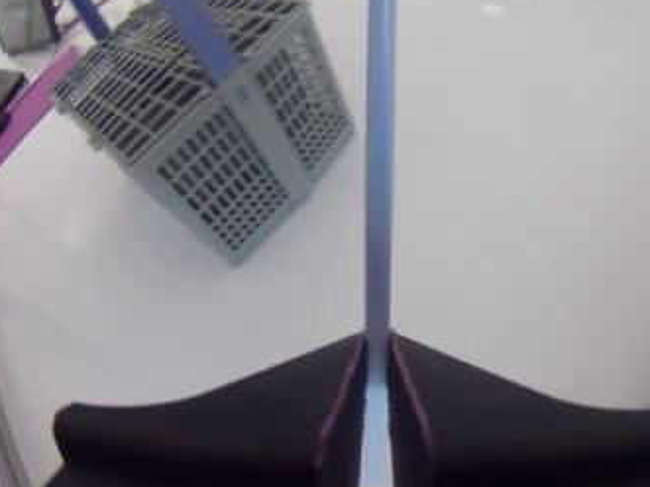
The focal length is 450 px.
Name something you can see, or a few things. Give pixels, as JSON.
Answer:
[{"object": "blue utensil", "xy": [379, 93]}]

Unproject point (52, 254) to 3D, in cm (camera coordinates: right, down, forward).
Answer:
(-29.3, 1.4, 41.3)

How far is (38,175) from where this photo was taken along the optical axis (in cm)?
52.2

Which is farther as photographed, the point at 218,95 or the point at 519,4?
the point at 519,4

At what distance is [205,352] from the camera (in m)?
0.288

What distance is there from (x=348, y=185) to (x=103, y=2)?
997 millimetres

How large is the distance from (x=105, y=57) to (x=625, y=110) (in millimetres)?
414

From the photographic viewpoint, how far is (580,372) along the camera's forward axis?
0.199 meters

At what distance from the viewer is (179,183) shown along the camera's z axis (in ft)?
0.807

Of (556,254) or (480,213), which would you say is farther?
(480,213)

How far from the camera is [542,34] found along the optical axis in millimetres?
333

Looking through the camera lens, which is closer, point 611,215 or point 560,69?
point 611,215

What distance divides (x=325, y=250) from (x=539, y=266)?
13.7 centimetres

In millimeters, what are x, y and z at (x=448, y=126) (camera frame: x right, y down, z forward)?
(90, -87, 314)

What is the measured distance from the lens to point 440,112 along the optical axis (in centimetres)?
32.3

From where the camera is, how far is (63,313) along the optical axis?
0.362 m

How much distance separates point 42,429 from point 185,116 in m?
0.296

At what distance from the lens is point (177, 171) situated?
241 mm
